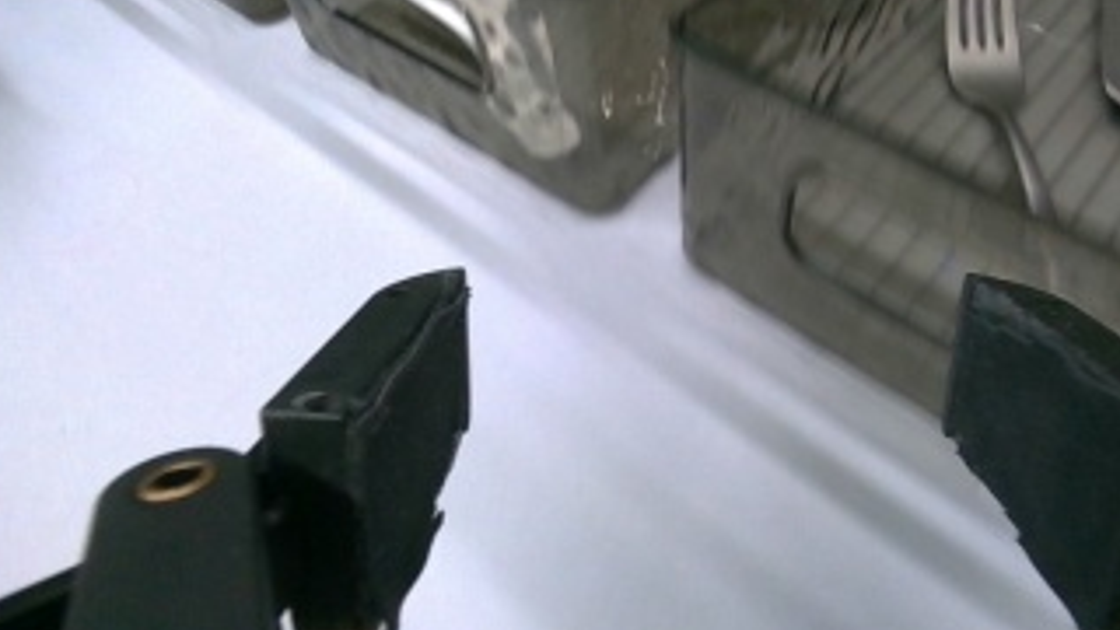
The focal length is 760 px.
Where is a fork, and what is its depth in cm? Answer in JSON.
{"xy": [985, 71], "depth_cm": 24.7}
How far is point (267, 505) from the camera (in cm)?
6.7
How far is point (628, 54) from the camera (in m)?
0.190
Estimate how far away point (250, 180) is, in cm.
24.4
